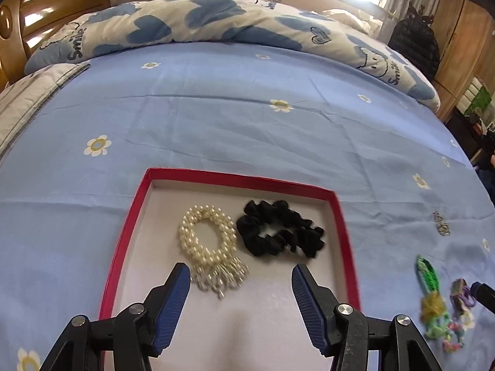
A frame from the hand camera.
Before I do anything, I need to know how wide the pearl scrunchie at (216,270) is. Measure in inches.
1.7in

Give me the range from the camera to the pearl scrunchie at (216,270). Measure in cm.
18.2cm

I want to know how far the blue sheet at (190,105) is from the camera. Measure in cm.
32.1cm

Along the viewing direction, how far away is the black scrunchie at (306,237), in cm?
19.1cm

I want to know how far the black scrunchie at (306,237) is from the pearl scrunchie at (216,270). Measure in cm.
8.7cm

